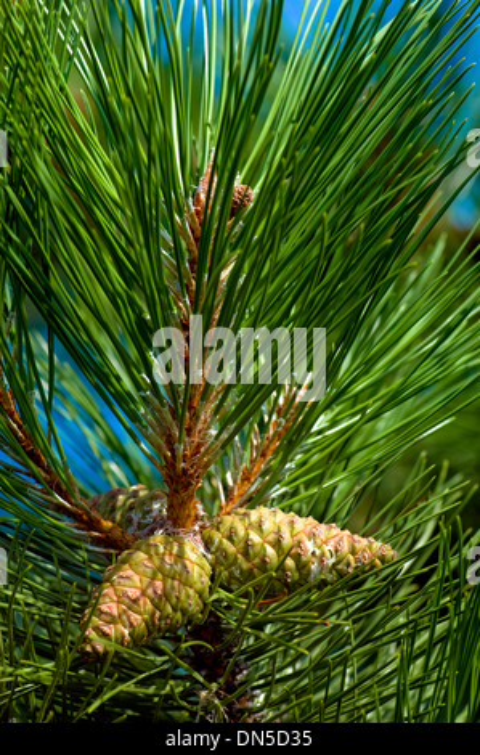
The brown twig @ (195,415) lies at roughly 0.498 m from the camera.
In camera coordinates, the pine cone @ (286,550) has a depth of 0.499 m.
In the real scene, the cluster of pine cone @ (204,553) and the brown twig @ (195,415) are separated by 0.051 m, point to point.
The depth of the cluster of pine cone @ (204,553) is 0.504 m.
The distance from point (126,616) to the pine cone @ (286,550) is 0.066 m.
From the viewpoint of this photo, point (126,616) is 0.470 m away.
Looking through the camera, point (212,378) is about 0.482 m away.
